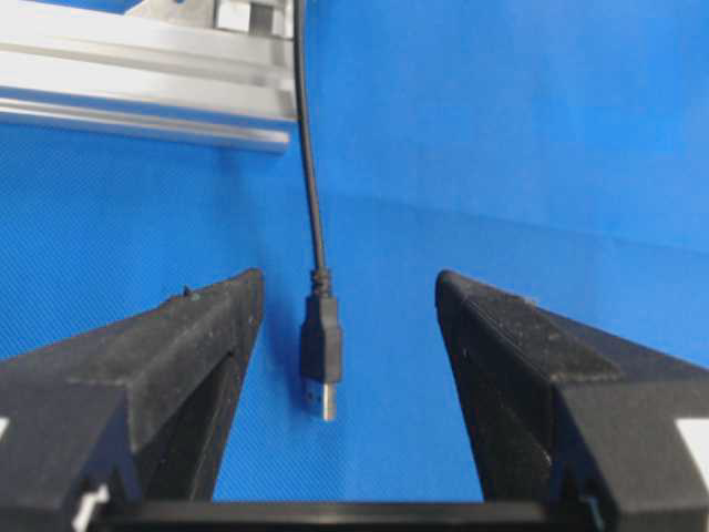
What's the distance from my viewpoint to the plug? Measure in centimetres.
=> 21.8 cm
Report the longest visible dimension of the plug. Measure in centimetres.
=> 4.6 cm
